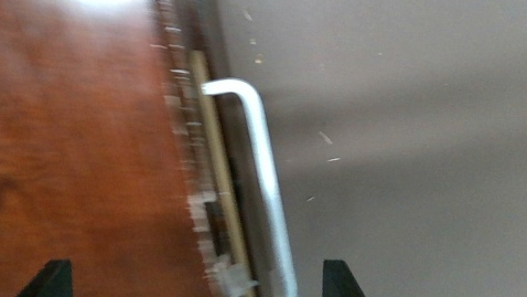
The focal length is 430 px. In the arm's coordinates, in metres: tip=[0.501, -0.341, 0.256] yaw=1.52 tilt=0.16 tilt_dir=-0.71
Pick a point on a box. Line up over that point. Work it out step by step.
Box: pixel (13, 149)
Going straight down, the gripper lands at: (223, 179)
Gap right in the picture: about -0.108 m
Gap up in the picture: about 0.029 m
Picture right, in the arm's axes = (cos(yaw), sin(yaw)) = (cos(1.52), sin(1.52)) = (0.051, 0.999)
Picture up, in the arm's axes = (-sin(yaw), cos(yaw)) = (-0.999, 0.051)
Move = gap right * picture right + gap up * picture up = -0.108 * (0.051, 0.999) + 0.029 * (-0.999, 0.051) = (-0.034, -0.106) m
Target = tip + move = (0.501, -0.341) + (-0.034, -0.106) = (0.467, -0.447) m
Distance to move = sqrt((-0.034)^2 + (-0.106)^2) = 0.111 m
Lined up already (within 0.02 m)? 0.111 >= 0.02, so no
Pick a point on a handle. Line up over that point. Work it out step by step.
Handle: pixel (269, 182)
Going straight down, the gripper lands at: (223, 179)
Gap right in the picture: about 0.028 m
Gap up in the picture: about -0.010 m
Picture right, in the arm's axes = (cos(yaw), sin(yaw)) = (cos(1.52), sin(1.52)) = (0.051, 0.999)
Picture up, in the arm's axes = (-sin(yaw), cos(yaw)) = (-0.999, 0.051)
Move = gap right * picture right + gap up * picture up = 0.028 * (0.051, 0.999) + (-0.010) * (-0.999, 0.051) = (0.011, 0.027) m
Target = tip + move = (0.501, -0.341) + (0.011, 0.027) = (0.512, -0.314) m
Distance to move = sqrt(0.011^2 + 0.027^2) = 0.029 m
Lined up already (within 0.02 m)? 0.029 >= 0.02, so no
